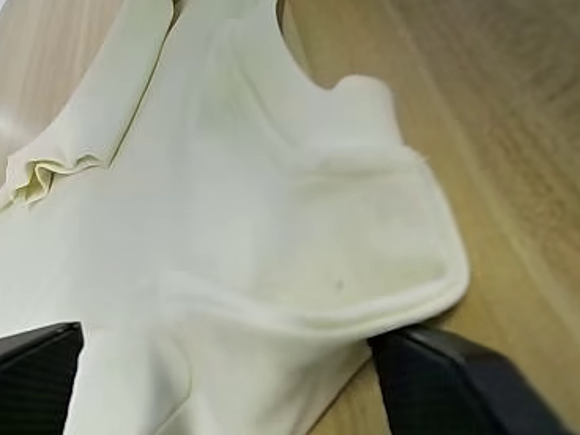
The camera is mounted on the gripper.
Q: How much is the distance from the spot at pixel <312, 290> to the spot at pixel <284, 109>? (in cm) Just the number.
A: 7.9
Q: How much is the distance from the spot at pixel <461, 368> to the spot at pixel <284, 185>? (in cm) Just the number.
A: 8.7
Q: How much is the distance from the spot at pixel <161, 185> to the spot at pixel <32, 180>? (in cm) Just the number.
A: 13.5
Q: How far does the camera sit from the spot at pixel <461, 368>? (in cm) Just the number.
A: 6.9
